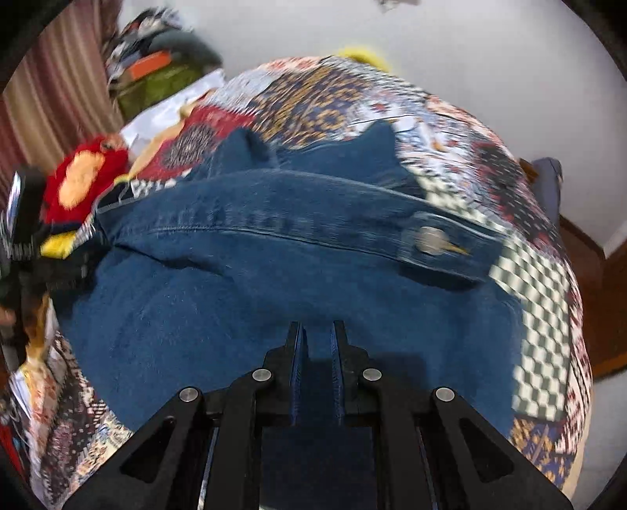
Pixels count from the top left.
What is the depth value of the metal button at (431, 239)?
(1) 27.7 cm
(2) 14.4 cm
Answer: 2
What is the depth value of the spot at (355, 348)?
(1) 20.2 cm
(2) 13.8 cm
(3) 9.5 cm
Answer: 3
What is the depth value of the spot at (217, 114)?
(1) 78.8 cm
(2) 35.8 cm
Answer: 2
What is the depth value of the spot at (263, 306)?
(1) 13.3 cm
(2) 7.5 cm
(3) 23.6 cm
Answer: 1
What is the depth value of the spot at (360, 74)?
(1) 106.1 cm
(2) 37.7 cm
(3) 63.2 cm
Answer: 2
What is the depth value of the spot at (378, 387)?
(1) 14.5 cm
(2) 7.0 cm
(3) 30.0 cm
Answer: 2
